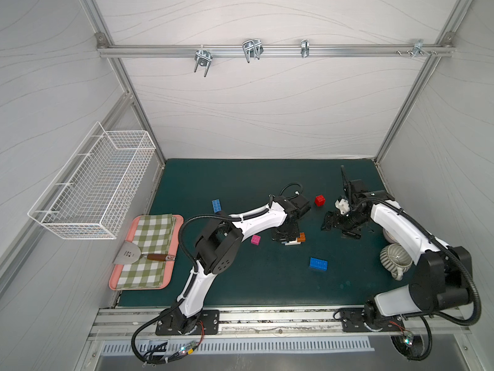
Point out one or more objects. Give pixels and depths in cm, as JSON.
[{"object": "aluminium base rail", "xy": [281, 320], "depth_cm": 76.3}, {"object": "white slotted cable duct", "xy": [352, 343], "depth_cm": 71.8}]
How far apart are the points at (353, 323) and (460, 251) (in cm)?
45.4
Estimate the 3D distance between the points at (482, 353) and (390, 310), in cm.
40.3
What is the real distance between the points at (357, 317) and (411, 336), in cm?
17.1
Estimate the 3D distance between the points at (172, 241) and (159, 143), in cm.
52.6
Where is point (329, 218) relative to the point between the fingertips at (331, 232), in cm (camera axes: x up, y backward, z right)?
6.4, 6.8, -2.8
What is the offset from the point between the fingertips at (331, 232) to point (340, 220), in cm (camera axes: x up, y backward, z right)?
5.8, 8.6, 0.3
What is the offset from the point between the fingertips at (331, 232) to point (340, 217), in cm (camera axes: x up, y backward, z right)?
7.0, 7.8, 0.7
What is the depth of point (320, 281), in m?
0.851
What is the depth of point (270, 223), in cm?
62.5
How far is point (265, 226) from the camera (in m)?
0.614
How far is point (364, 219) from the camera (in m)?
0.692
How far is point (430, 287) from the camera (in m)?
0.438
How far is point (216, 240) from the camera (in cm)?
55.2
